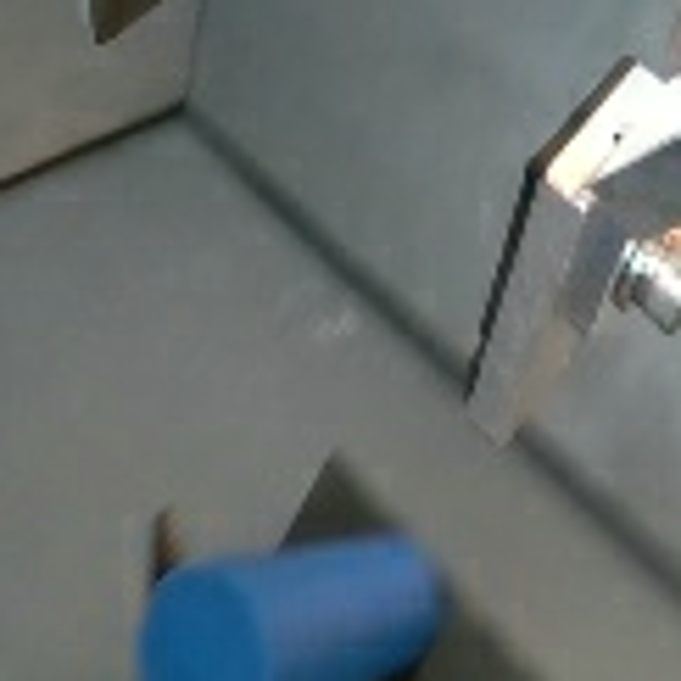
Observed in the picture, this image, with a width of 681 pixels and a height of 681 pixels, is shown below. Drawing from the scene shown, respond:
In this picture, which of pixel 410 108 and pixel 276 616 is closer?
pixel 276 616

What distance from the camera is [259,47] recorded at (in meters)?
0.575

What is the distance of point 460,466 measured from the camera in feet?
1.485

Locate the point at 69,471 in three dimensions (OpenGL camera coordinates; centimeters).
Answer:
(-12.4, -4.5, -39.1)

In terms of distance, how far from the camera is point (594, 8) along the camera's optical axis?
0.503 metres

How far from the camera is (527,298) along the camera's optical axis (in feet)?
0.386

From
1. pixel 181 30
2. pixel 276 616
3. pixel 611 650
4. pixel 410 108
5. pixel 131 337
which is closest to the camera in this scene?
pixel 276 616

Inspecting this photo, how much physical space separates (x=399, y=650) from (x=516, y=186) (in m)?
0.246

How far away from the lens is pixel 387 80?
0.536 meters

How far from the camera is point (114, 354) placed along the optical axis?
0.443m

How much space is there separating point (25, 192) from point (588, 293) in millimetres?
453

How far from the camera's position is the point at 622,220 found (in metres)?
0.106

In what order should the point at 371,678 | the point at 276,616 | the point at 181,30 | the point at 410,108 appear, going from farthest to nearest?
the point at 181,30, the point at 410,108, the point at 371,678, the point at 276,616

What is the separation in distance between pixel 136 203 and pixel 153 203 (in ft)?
0.034

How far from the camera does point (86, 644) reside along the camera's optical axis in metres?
0.342

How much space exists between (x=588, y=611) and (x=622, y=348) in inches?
4.12

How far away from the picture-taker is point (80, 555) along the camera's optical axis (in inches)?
14.41

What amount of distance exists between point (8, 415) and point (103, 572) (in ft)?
0.271

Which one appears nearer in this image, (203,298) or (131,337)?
(131,337)

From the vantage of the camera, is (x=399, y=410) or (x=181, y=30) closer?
(x=399, y=410)

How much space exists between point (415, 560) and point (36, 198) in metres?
0.293

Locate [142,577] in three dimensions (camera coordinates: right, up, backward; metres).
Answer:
(-0.085, -0.076, -0.367)

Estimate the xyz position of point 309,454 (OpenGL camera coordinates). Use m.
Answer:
(-0.016, -0.042, -0.433)
